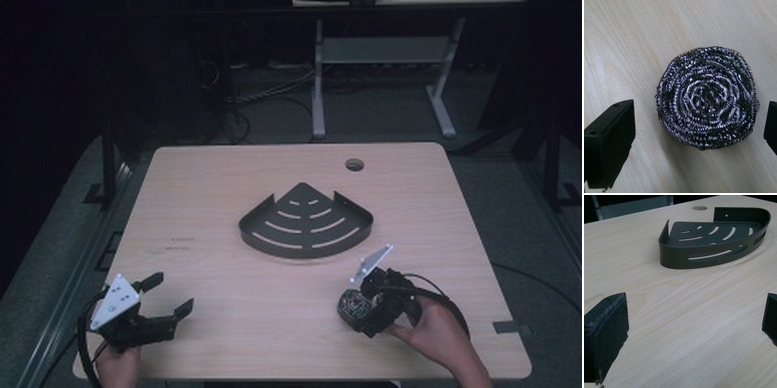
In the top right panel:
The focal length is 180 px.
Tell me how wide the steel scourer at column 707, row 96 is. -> 0.054 meters
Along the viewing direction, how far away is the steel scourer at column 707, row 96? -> 0.091 meters from the camera.
